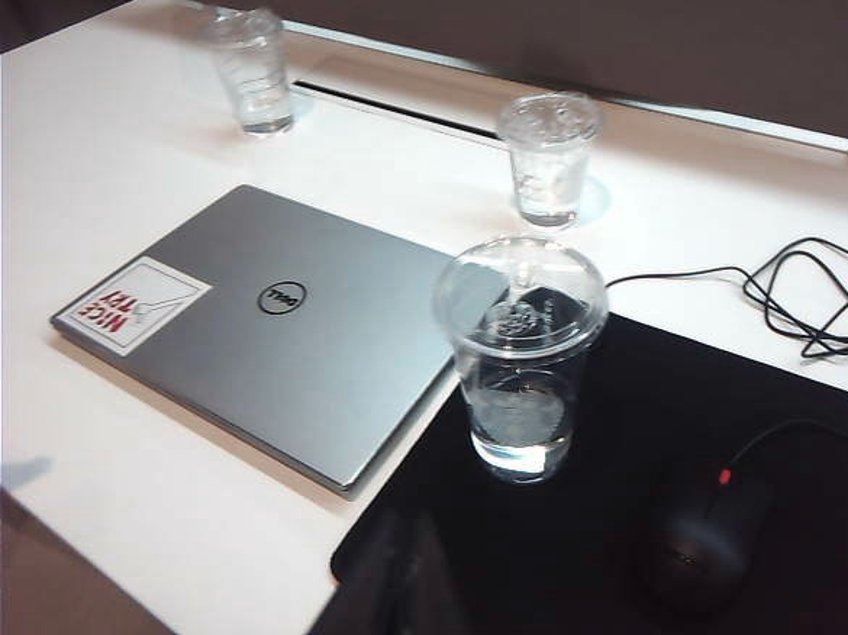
Q: lateral offset of the cup at (x=521, y=354) from the end effector's fingertips. Measure in millimetres. Right 29 mm.
How far must you still advance to be level with the cup at (x=521, y=354)? Measure in millimetres. 203 mm.
